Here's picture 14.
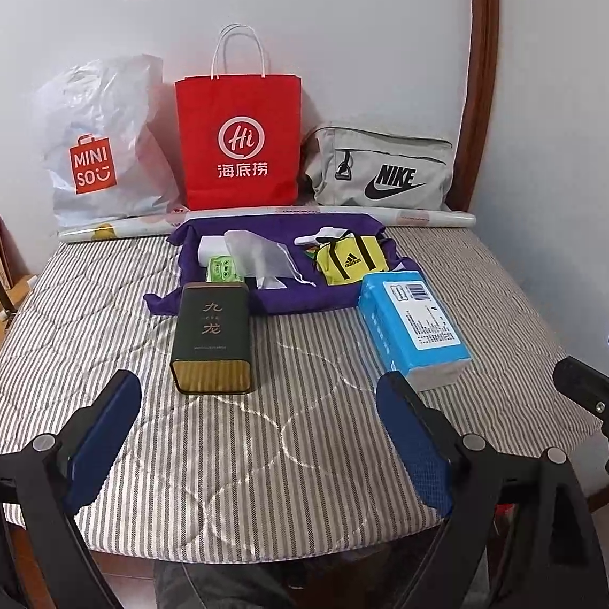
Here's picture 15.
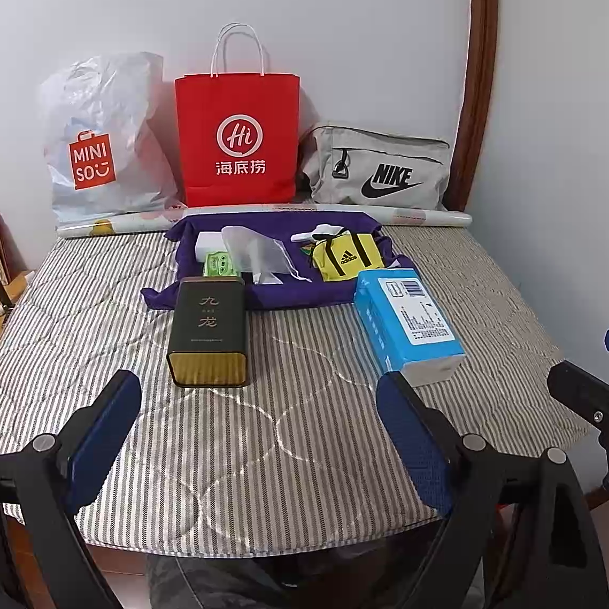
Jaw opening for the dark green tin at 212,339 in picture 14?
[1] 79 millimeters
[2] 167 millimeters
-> 1
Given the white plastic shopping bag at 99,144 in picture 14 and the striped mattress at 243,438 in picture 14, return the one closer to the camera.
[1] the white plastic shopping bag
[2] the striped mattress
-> 2
